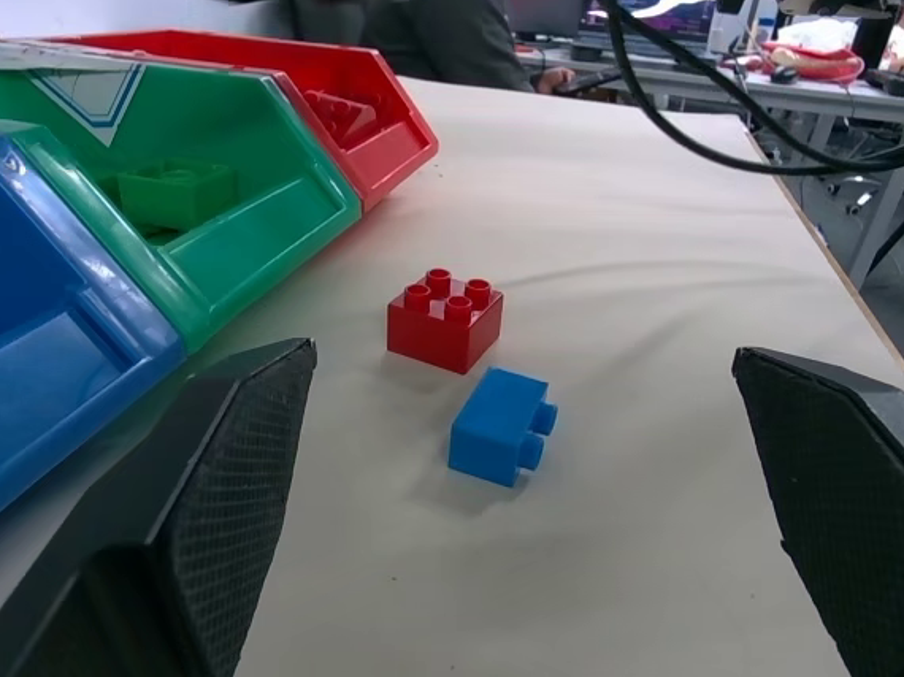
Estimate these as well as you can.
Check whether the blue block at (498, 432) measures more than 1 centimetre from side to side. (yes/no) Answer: Yes
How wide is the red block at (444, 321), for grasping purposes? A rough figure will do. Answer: Roughly 4 centimetres
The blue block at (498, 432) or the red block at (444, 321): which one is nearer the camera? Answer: The blue block
